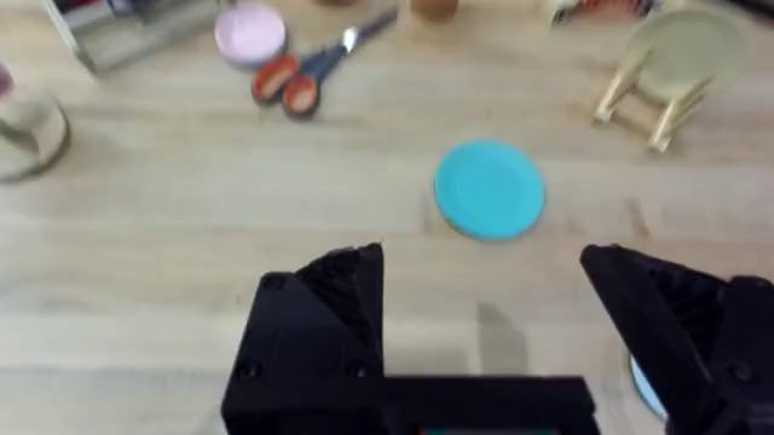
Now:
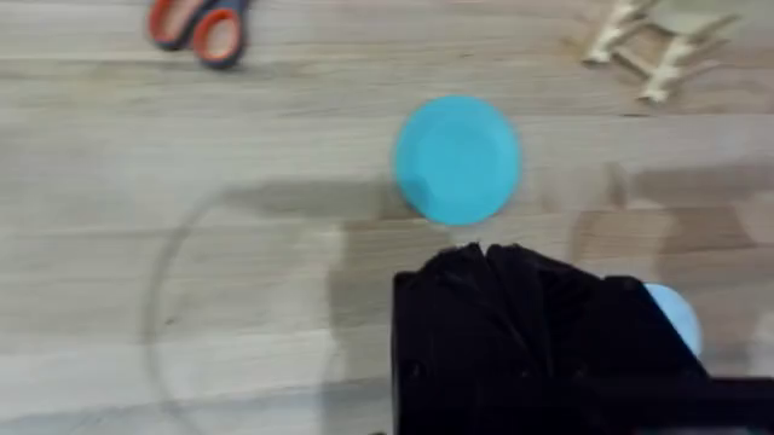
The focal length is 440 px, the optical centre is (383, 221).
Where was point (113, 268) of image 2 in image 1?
[197, 259]
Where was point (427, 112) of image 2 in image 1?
[462, 152]
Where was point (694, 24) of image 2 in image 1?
[680, 91]
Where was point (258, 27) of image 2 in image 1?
[332, 91]
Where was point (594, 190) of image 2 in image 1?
[613, 220]
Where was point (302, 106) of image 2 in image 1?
[362, 145]
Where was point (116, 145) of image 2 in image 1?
[217, 167]
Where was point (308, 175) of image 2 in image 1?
[363, 196]
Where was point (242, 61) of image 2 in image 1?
[318, 113]
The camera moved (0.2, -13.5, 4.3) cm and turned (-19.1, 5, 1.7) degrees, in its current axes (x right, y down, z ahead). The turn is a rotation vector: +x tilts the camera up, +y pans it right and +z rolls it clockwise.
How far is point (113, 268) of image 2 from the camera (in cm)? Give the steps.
In image 1: (197, 259)
Lens distortion: small
With the camera's turn undone = (197, 259) rotated by (19.1, -5, -1.7) degrees = (143, 115)
Disparity in y = 115 - 268 = -153 px
Pixels from centre = 115 - 221 = -106 px
Depth = (focal length · move down - pixels from centre · move ahead) / disparity = (440 · (-13.5) - (-106) · 4.3) / (-153) = (-5940 - (-455.8)) / (-153) = -5484.2 / (-153) = 35.8 cm
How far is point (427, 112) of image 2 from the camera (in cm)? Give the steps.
In image 1: (462, 152)
Lens distortion: small
With the camera's turn undone = (462, 152) rotated by (19.1, -5, -1.7) degrees = (425, -13)
Disparity in y = -13 - 112 = -125 px
Pixels from centre = -13 - 221 = -234 px
Depth = (focal length · move down - pixels from centre · move ahead) / disparity = (440 · (-13.5) - (-234) · 4.3) / (-125) = (-5940 - (-1006.2)) / (-125) = -4933.8 / (-125) = 39.5 cm
